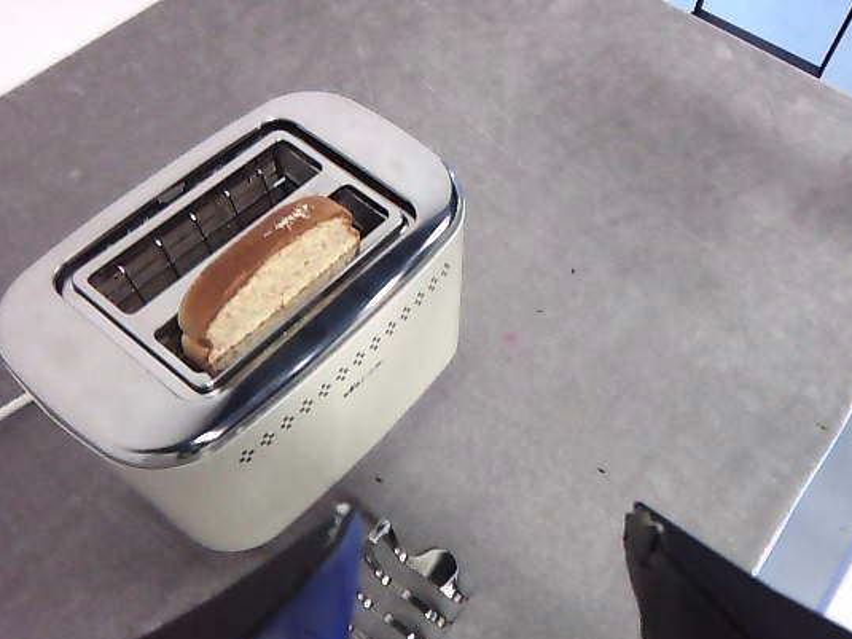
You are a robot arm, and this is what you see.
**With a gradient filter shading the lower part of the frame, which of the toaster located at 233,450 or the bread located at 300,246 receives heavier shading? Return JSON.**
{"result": "the toaster"}

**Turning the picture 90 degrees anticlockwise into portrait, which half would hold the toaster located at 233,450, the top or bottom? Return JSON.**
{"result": "bottom"}

